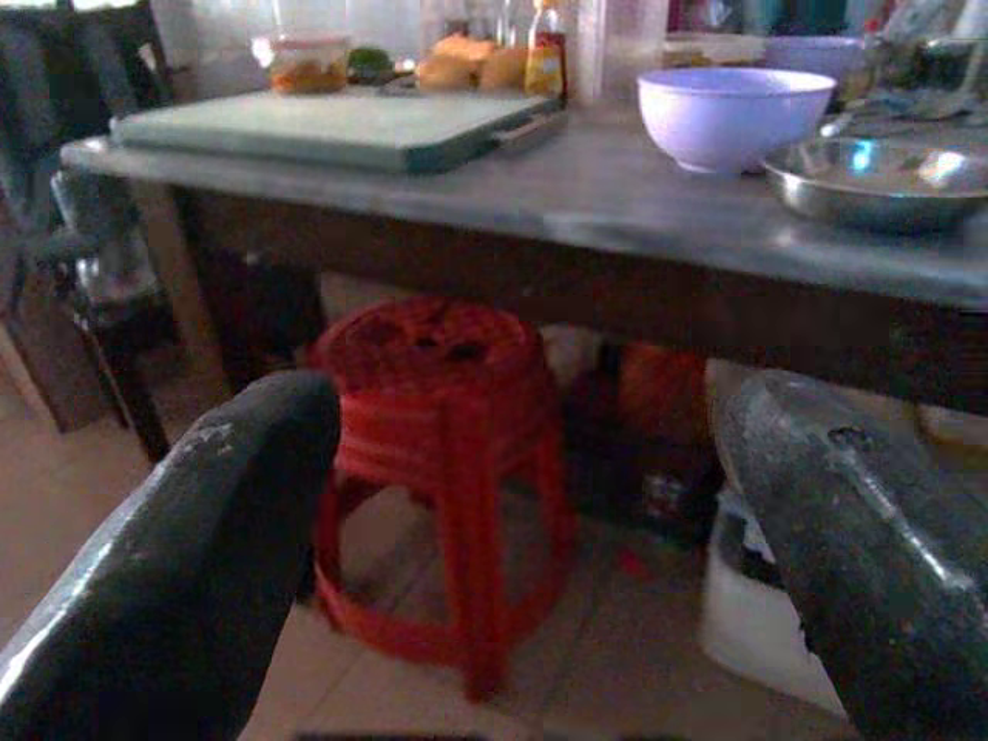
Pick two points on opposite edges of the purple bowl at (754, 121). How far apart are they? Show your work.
True span ~ 11.8 cm
Opposite edges: (644, 121), (818, 121)
Span in the image = 818 - 644 = 174 px
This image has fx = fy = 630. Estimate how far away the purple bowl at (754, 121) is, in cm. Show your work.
Depth = focal length * true span / span in the image = 630 * 11.8 / 174 = 42.7 cm
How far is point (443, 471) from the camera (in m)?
0.66
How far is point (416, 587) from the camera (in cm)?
95.2
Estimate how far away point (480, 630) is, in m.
0.78
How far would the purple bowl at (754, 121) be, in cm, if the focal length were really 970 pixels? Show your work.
Depth = focal length * true span / span in the image = 970 * 11.8 / 174 = 65.8 cm
